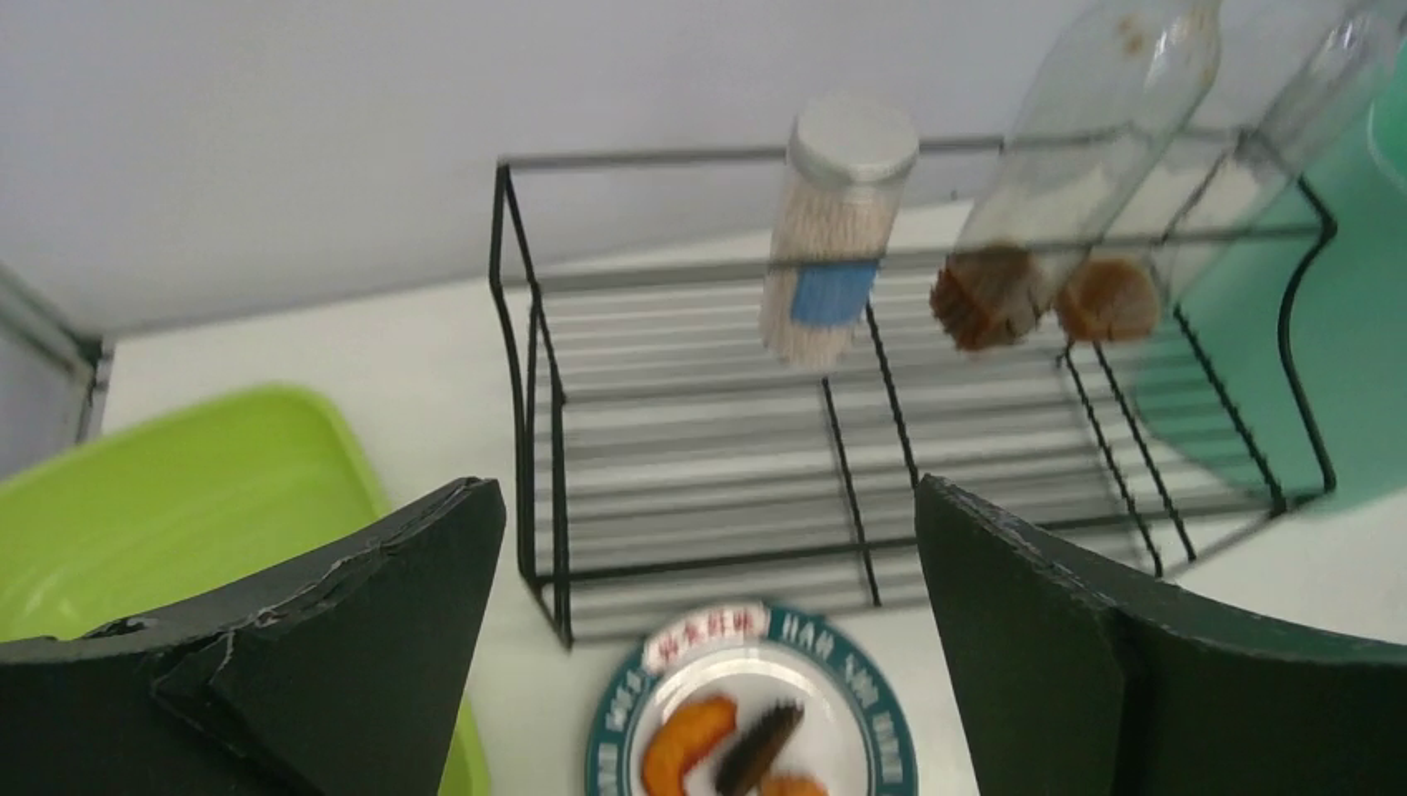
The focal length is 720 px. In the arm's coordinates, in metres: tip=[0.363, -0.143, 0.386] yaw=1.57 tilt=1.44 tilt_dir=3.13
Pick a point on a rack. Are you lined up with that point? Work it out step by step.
Rack: at (720, 468)
Going straight down, the gripper lands at: (685, 732)
Error right in the picture: about 0.023 m
Error up in the picture: about 0.190 m
Picture right, in the arm's axes = (cos(yaw), sin(yaw)) = (cos(1.57), sin(1.57)) = (0.001, 1.000)
Picture up, in the arm's axes = (-sin(yaw), cos(yaw)) = (-1.000, 0.001)
Move = error right * picture right + error up * picture up = 0.023 * (0.001, 1.000) + 0.190 * (-1.000, 0.001) = (-0.190, 0.023) m
Goal = tip + move = (0.363, -0.143) + (-0.190, 0.023) = (0.173, -0.120) m
Length of the move = sqrt((-0.190)^2 + 0.023^2) = 0.191 m
Lined up (within 0.02 m)? 0.191 >= 0.02, so no
